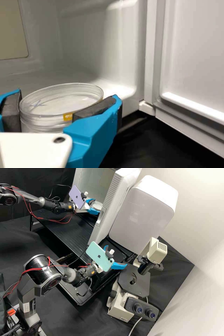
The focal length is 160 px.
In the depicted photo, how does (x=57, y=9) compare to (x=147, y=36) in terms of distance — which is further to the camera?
(x=57, y=9)

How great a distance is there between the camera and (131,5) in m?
0.207

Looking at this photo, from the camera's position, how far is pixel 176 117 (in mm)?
196

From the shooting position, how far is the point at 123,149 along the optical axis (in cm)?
22.4

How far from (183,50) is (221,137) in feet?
0.304

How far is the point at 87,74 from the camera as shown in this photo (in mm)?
340

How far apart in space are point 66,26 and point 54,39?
2.08 inches

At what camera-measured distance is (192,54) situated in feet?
0.536

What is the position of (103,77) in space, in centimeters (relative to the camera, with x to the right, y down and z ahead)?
(-1.5, -1.0, 29.8)

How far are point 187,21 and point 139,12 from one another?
65 millimetres

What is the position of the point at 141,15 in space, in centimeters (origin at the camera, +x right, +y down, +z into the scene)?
(4.0, -8.6, 20.4)

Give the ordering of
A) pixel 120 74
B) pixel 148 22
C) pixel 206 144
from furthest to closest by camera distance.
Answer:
pixel 120 74, pixel 148 22, pixel 206 144

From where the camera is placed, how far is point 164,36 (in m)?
0.185

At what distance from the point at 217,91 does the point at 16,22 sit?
0.382 metres

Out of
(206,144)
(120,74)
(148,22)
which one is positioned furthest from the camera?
(120,74)

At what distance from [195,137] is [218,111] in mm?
43

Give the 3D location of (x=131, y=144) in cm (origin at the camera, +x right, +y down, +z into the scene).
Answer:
(3.0, 9.0, 23.3)

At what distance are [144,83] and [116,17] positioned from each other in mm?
105

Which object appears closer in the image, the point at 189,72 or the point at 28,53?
the point at 189,72

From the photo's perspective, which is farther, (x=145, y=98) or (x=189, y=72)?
(x=145, y=98)

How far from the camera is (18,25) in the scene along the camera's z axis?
0.342 meters

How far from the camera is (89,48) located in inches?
12.24

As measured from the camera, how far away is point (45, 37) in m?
0.380
